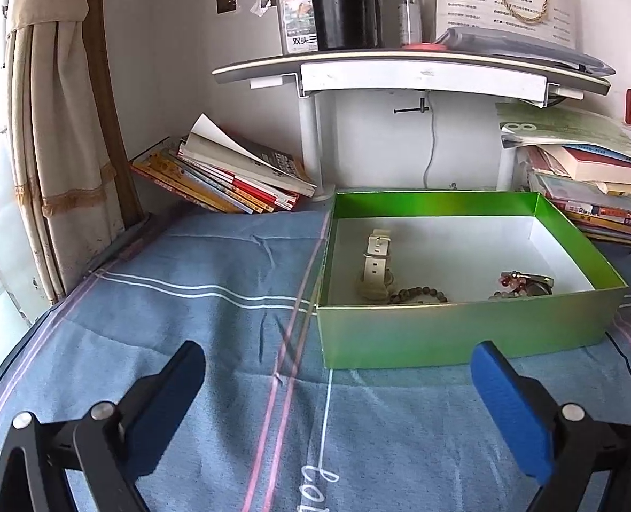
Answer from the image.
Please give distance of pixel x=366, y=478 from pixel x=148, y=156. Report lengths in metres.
0.588
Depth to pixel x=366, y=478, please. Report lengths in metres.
0.183
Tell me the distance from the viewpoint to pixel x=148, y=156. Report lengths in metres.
0.529
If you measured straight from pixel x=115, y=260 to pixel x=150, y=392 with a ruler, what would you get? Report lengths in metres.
0.476
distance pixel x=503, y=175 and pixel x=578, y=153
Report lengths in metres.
0.205
